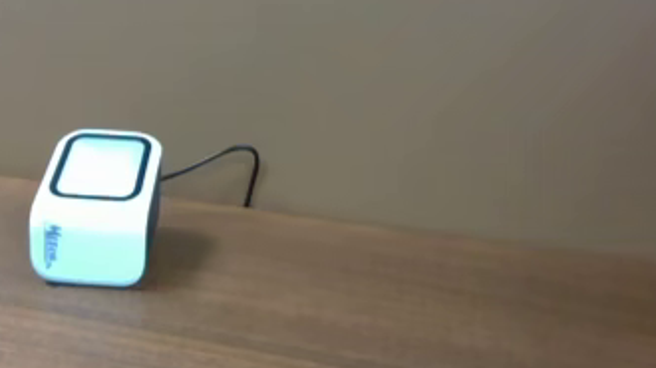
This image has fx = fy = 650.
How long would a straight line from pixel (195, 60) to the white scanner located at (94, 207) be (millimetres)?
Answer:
197 millimetres.
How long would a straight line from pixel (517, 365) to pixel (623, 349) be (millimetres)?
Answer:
90 millimetres.
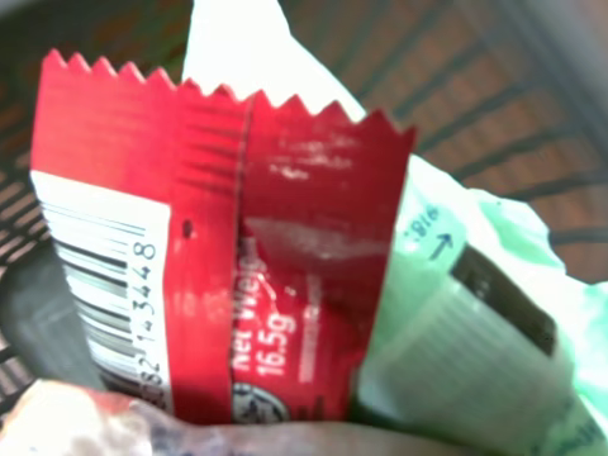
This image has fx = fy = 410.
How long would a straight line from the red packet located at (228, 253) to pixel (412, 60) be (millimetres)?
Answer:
272 millimetres.
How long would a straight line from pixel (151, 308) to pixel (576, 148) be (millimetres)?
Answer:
259 millimetres.
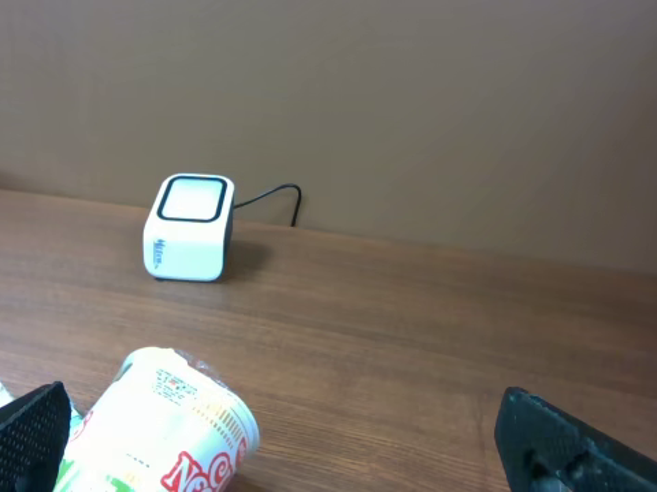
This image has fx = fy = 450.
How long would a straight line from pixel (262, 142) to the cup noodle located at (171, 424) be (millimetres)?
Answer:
454 millimetres.
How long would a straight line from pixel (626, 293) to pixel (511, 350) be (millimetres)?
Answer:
227 millimetres.
